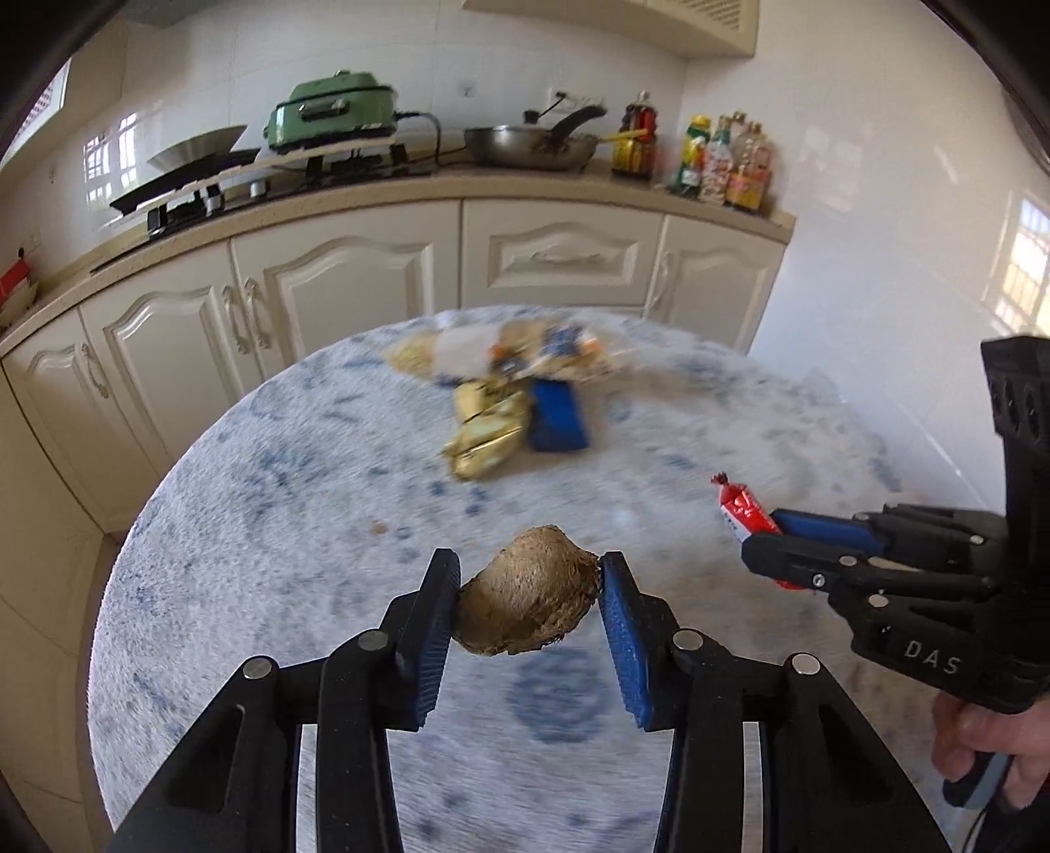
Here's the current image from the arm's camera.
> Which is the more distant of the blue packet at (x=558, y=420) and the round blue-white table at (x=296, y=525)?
The blue packet
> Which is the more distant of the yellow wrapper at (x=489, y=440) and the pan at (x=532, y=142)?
The pan
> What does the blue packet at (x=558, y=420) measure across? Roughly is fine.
3 centimeters
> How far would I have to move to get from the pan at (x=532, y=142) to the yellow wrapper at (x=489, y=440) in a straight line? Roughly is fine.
80 centimeters
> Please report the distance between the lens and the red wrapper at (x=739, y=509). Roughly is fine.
16 centimeters
